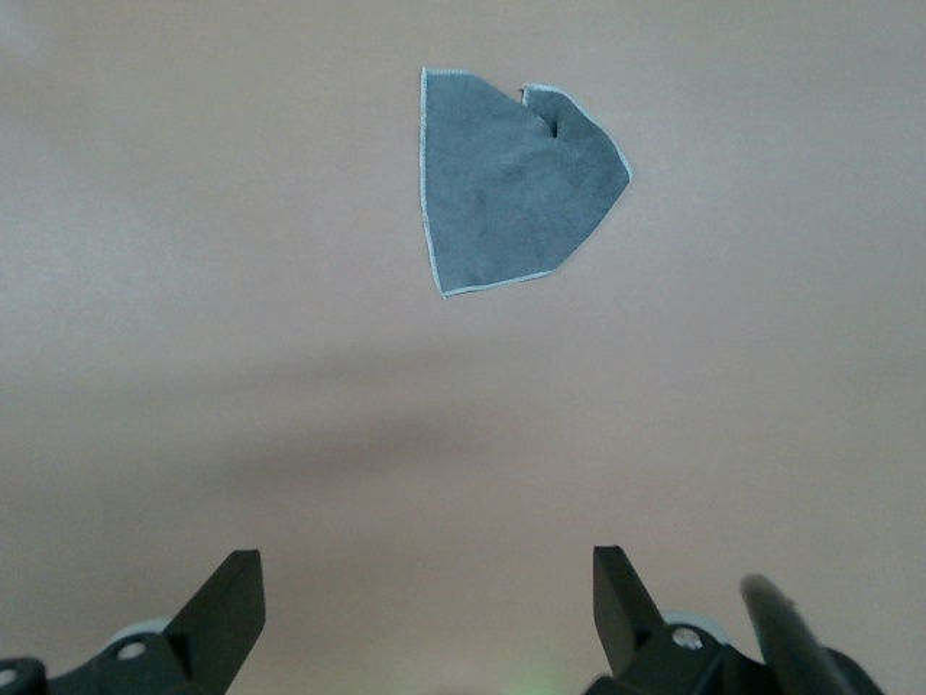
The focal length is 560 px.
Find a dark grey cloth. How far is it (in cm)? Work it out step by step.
Pixel: (523, 180)
Opposite edges: (421, 183), (627, 183)
Apparent span = 627 − 421 = 206 px
Actual span ≈ 22.2 cm
Depth = focal length × actual span ÷ apparent span = 560 × 22.2 ÷ 206 = 60.3 cm
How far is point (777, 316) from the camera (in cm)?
62.6
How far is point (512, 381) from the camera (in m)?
0.638
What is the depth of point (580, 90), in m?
0.592
